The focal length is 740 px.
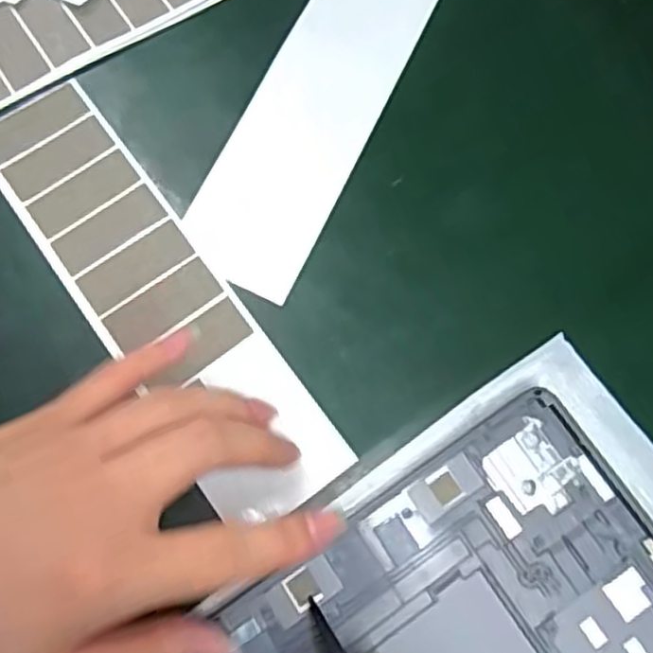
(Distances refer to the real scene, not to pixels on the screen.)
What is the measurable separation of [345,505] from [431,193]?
0.142m

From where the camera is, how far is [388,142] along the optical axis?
34.2cm

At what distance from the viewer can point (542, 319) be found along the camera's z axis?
1.060 ft

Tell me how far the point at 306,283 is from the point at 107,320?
8.6cm

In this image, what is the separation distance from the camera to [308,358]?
31.4cm

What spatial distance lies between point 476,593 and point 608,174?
19.1 centimetres

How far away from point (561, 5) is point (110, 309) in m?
0.266

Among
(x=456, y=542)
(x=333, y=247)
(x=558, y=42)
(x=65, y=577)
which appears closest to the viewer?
(x=65, y=577)

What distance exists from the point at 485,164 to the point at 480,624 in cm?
19.2

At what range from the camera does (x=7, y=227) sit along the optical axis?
31.3cm

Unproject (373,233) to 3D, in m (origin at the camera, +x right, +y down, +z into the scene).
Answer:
(0.021, -0.042, 0.331)

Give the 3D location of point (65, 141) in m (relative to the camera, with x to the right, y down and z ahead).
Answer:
(-0.120, -0.085, 0.328)

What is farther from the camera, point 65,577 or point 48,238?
point 48,238

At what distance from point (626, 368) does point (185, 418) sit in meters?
0.188

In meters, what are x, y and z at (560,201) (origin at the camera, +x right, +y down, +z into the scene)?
(0.106, -0.057, 0.340)

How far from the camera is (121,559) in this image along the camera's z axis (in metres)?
0.223

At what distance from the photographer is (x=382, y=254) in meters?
0.329

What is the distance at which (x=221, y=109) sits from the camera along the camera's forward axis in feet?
1.109

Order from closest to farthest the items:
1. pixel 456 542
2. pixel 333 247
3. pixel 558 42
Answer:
pixel 456 542
pixel 333 247
pixel 558 42

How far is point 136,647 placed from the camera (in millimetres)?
246

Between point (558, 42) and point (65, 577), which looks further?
point (558, 42)

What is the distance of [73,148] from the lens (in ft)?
1.072
